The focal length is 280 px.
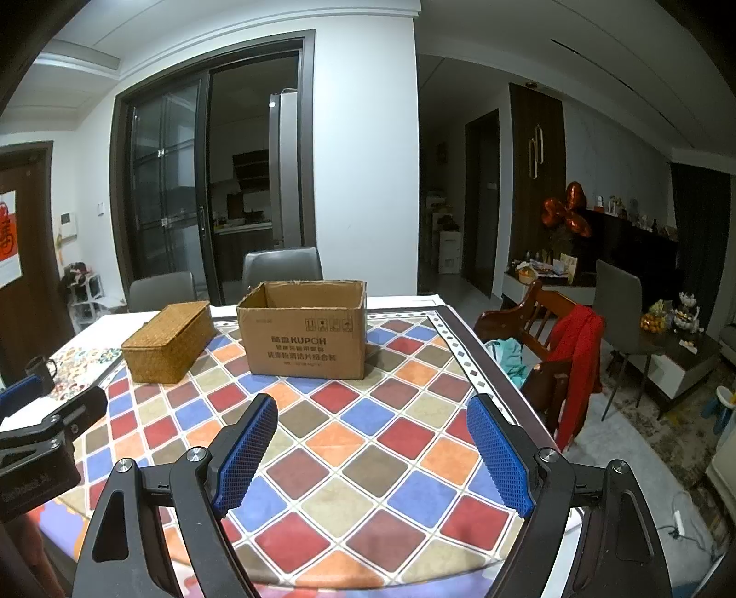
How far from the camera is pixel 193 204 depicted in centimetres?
150.8

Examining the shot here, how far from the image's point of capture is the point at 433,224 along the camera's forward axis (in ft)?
12.245

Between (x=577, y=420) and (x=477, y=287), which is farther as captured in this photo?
(x=477, y=287)

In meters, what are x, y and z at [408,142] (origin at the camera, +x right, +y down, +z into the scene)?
(0.206, -0.989, 1.384)

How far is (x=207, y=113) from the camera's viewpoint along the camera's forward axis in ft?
4.117

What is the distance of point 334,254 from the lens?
162.1 centimetres

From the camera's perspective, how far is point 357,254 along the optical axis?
64.34 inches

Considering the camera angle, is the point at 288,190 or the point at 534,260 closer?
the point at 288,190

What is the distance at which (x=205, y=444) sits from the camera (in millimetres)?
361

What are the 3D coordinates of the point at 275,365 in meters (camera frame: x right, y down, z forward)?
(-0.189, 0.095, 0.526)

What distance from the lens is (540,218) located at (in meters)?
2.293

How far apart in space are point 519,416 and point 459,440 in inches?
4.90

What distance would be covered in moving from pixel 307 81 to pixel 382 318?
4.772 ft

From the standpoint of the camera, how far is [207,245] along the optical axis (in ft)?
5.224

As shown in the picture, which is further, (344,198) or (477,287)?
(477,287)

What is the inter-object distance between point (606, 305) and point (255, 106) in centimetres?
403.7

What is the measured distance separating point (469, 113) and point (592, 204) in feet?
6.064

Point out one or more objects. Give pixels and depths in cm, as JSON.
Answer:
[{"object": "red jacket", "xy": [575, 363], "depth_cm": 60.5}]
